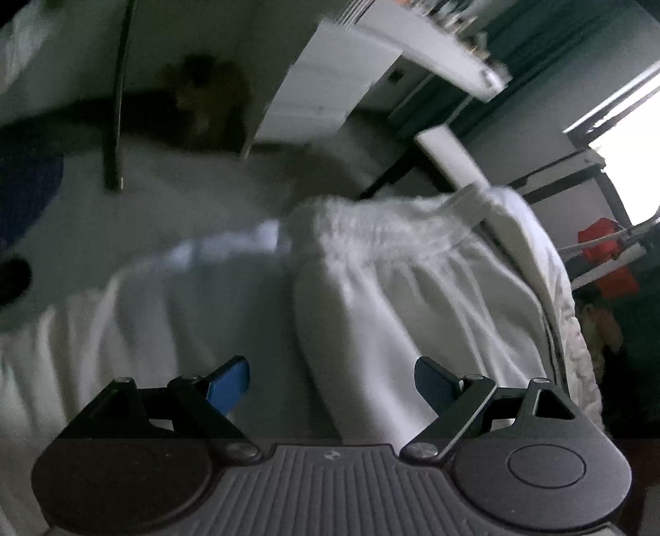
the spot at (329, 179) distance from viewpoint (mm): 1296
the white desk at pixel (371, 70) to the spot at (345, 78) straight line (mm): 103
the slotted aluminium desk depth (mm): not in frame
